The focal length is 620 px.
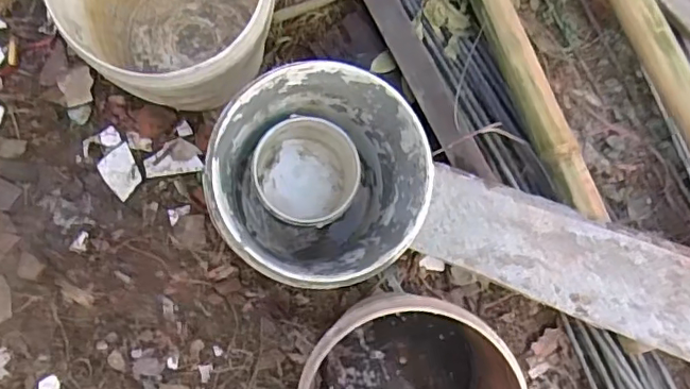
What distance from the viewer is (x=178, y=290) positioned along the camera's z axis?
1.17 m

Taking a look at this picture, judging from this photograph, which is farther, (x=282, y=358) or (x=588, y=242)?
(x=282, y=358)

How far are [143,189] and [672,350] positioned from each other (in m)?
0.97

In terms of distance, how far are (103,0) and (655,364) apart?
1.19 meters

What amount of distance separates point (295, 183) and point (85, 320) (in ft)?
1.54

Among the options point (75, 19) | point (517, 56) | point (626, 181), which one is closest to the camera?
point (75, 19)

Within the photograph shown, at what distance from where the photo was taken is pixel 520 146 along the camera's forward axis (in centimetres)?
115.6

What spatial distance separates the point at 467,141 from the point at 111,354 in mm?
760

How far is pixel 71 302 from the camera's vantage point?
116.0cm

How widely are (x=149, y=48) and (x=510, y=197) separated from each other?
29.28 inches

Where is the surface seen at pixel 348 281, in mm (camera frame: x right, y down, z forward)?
(5, 117, 837)

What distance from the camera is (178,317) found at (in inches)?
45.69

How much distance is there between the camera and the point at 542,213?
104.2 cm

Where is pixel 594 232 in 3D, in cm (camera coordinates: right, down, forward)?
(41.0, 6.2, 101.3)

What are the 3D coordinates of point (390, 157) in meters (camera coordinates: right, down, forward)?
(0.075, -0.061, 1.034)

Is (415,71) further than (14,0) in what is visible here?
No

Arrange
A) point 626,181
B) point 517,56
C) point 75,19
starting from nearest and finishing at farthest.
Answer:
point 75,19 < point 517,56 < point 626,181

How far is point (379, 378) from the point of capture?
2.814ft

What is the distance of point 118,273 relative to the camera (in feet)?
3.84

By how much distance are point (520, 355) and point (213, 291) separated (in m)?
0.59

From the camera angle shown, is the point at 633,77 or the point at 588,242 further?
the point at 633,77

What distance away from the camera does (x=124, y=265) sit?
1.17 metres

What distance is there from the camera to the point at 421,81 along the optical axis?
3.653 ft
